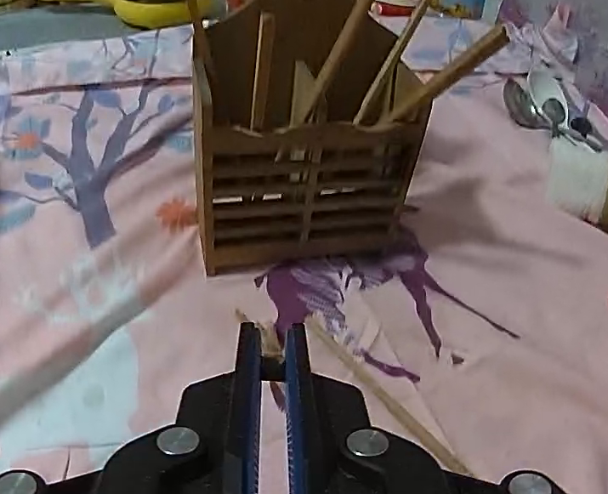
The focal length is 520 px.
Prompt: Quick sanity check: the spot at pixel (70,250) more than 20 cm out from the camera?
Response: yes

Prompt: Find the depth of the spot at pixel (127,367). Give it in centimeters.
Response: About 29.9 cm from the camera.

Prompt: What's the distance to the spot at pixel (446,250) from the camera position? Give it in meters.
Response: 0.402 m from the camera.

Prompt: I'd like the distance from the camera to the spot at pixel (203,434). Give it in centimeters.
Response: Around 8.7 cm.

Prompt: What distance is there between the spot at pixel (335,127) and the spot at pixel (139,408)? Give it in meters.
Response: They're about 0.204 m apart.

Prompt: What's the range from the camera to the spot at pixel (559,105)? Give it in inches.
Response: Estimated at 24.3 in.

